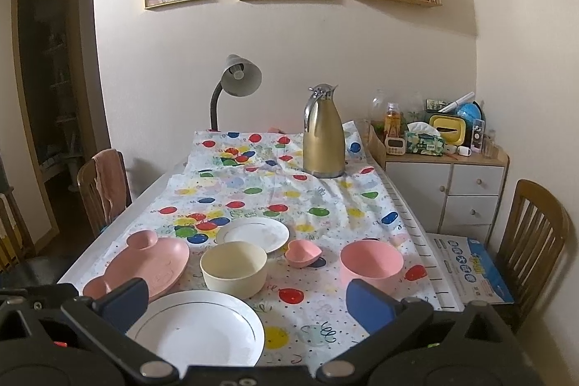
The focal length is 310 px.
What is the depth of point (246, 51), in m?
1.23
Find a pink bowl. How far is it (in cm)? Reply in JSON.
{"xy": [371, 264], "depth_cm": 52.5}
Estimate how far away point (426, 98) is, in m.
1.19
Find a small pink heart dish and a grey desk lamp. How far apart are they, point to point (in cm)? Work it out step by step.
Small pink heart dish: at (303, 253), depth ~ 60.0 cm
Grey desk lamp: at (241, 76), depth ~ 100.7 cm
Gap across the image ~ 56.4 cm
Depth gap = 100.7 - 60.0 = 40.7 cm
Total distance = sqrt(gap across the image**2 + depth gap**2) = sqrt(56.4**2 + 40.7**2) = 69.6 cm
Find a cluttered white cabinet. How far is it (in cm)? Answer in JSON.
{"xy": [450, 180], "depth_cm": 101.9}
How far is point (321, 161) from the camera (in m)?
0.94
